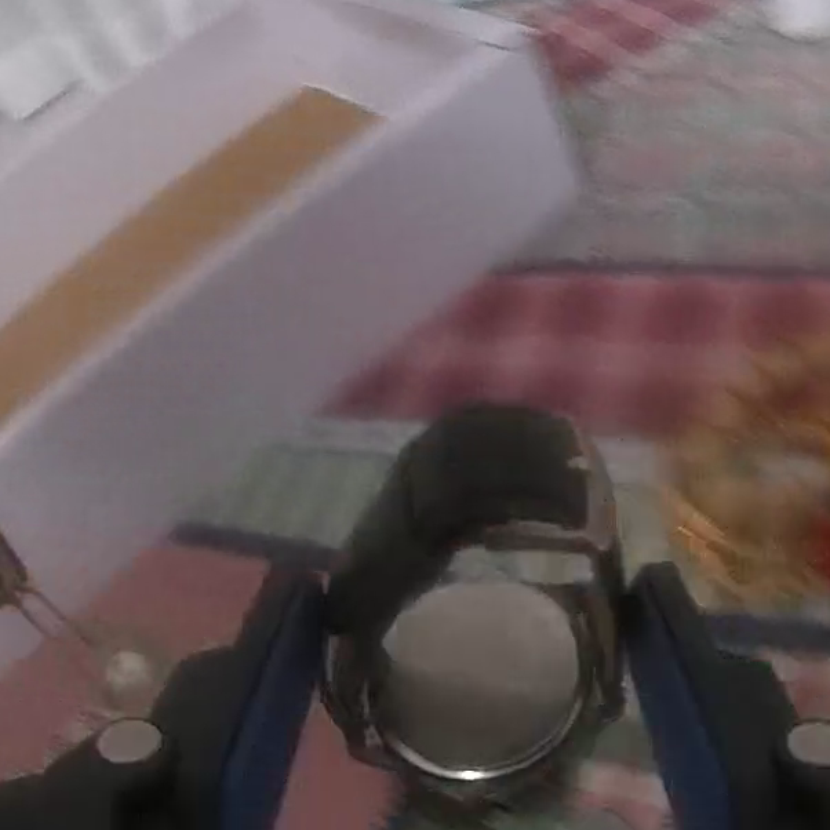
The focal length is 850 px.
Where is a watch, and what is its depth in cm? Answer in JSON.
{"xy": [473, 630], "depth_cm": 9.7}
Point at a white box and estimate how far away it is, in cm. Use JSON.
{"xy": [458, 170], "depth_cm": 38.2}
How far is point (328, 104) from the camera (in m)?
0.601
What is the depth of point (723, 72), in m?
0.468
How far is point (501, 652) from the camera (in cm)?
9.7
